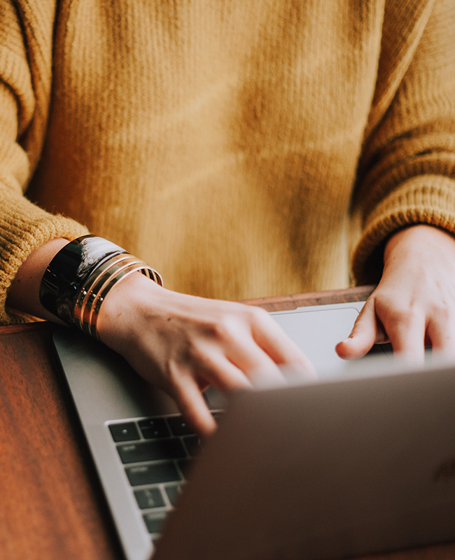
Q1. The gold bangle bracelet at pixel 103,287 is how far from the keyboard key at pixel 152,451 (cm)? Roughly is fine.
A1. Looks like 13 cm.

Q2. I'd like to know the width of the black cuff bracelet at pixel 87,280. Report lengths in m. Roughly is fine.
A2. Close to 0.07 m.

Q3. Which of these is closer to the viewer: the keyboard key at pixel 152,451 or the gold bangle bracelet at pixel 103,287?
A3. Should be the keyboard key.

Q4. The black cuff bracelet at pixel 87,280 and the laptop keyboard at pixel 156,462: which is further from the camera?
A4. The black cuff bracelet is further away.

